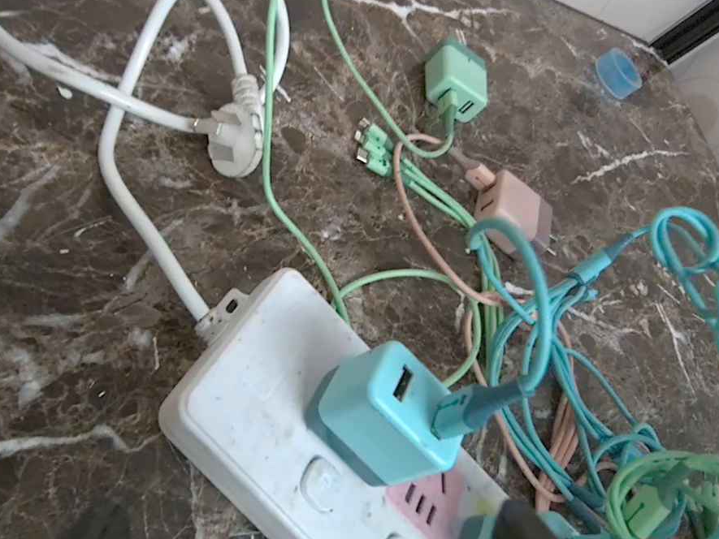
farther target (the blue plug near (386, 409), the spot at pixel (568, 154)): the spot at pixel (568, 154)
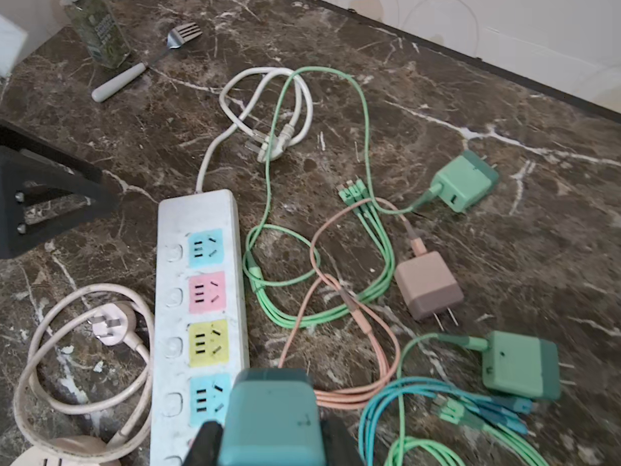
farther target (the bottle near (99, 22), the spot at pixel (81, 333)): the bottle near (99, 22)
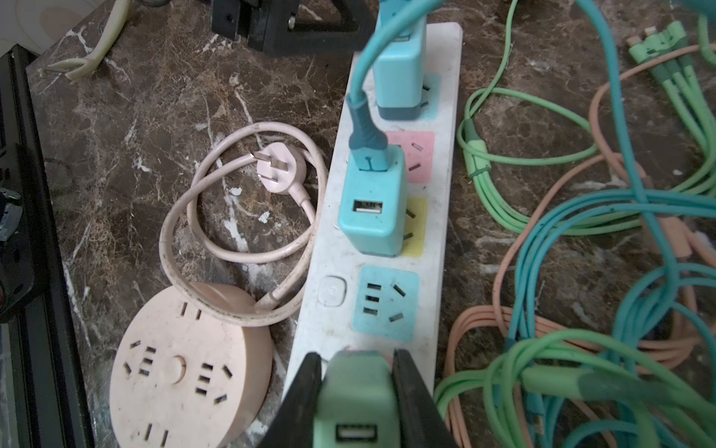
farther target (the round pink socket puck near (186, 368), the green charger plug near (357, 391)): the round pink socket puck
